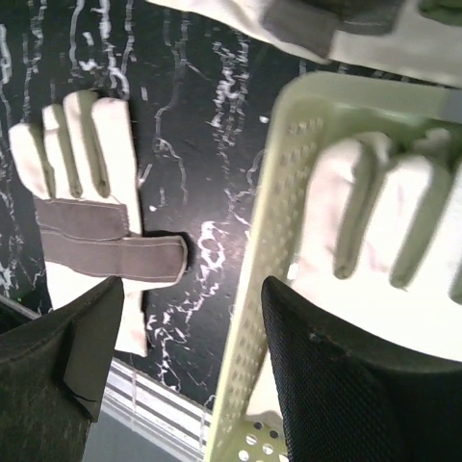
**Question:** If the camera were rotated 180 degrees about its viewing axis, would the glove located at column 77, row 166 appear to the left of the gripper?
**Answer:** no

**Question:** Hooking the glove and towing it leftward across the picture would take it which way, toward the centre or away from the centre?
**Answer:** away from the centre

